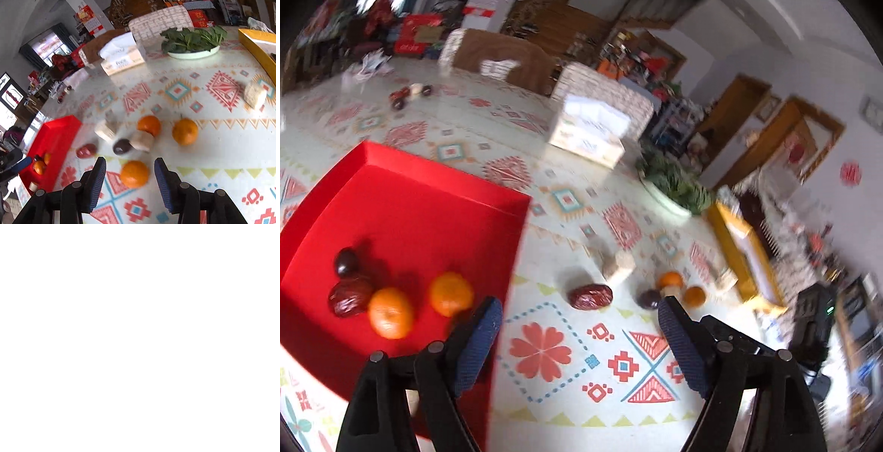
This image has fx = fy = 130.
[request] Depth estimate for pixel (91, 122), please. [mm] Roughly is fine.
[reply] 293 mm
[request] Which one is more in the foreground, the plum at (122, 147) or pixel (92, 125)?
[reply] The plum at (122, 147)
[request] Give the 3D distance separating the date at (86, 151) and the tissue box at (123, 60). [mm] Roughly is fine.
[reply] 295 mm
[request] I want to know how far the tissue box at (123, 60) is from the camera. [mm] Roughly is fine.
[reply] 381 mm
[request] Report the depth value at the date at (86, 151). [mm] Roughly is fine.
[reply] 203 mm
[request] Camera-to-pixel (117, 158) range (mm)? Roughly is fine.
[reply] 191 mm
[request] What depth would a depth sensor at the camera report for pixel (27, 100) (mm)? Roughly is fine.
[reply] 3501 mm
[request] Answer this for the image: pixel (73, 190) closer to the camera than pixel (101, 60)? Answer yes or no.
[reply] Yes
